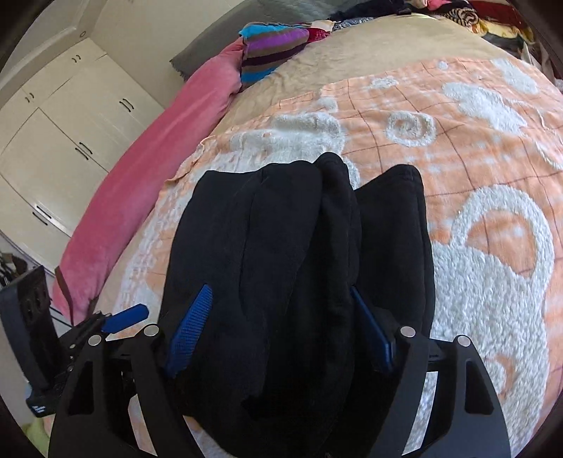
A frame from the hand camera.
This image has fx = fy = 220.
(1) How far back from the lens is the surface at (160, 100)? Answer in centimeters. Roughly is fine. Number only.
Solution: 209
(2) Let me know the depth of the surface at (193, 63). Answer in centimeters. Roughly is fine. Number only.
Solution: 146
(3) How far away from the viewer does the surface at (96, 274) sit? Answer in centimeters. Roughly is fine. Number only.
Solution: 52
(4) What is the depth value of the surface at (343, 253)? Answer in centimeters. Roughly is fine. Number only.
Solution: 11
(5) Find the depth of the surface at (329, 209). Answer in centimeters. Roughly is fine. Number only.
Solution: 13
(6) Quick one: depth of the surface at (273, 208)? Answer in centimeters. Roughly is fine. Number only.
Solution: 14
